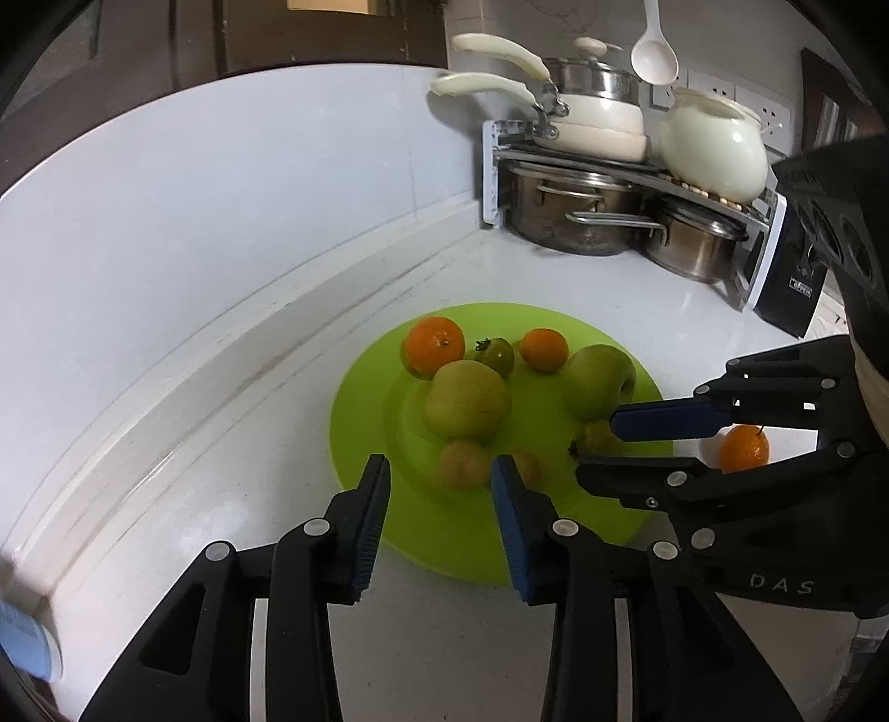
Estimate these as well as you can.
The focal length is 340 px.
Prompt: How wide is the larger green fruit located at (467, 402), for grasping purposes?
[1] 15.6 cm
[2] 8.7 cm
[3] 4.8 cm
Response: [3] 4.8 cm

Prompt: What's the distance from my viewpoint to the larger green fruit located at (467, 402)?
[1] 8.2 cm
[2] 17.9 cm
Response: [2] 17.9 cm

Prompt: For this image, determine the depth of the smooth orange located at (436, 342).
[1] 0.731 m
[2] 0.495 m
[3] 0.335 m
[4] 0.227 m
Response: [4] 0.227 m

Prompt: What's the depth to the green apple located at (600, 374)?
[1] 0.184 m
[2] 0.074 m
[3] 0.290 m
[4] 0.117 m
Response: [1] 0.184 m

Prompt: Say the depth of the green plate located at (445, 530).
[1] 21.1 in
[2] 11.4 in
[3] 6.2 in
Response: [3] 6.2 in

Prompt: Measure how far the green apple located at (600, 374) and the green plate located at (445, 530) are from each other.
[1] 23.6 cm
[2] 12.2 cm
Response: [2] 12.2 cm

